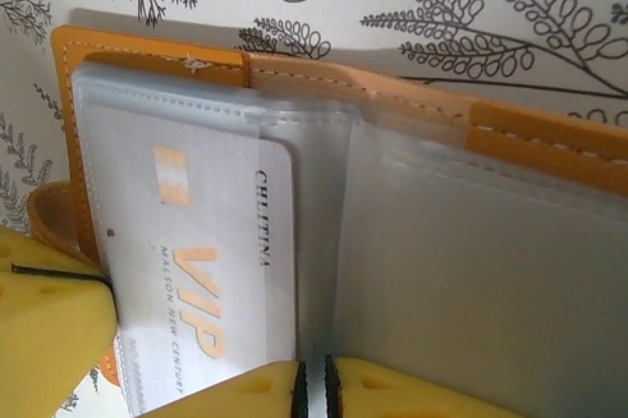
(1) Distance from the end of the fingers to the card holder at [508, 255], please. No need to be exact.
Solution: It's 2 inches.
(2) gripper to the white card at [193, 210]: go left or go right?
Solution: The answer is left.
